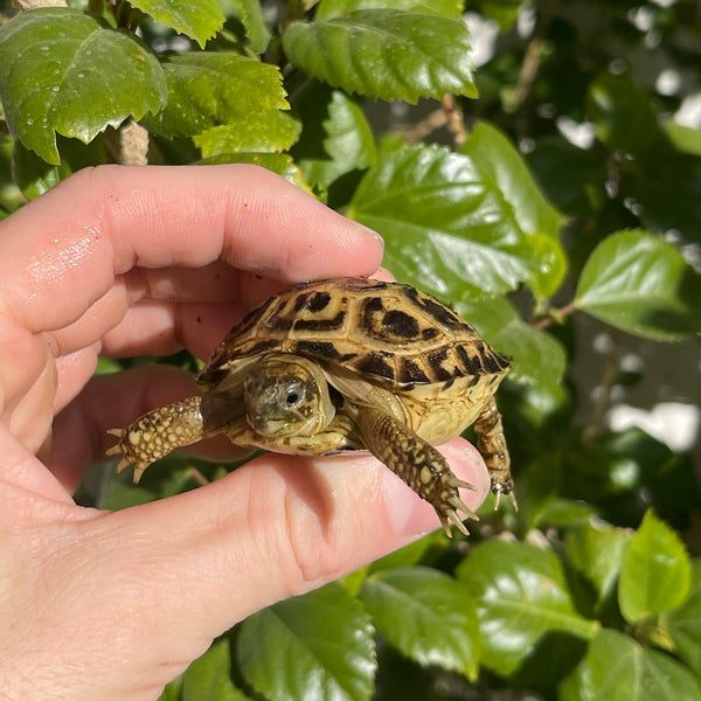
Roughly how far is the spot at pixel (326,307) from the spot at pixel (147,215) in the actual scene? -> Approximately 4.5cm.
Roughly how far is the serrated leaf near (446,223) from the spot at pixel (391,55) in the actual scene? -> Approximately 4.5cm.
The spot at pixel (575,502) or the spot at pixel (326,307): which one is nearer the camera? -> The spot at pixel (326,307).
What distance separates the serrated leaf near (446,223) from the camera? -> Approximately 24.0cm.
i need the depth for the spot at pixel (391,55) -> Approximately 20.8cm.
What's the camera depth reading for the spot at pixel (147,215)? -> Approximately 23.4cm.
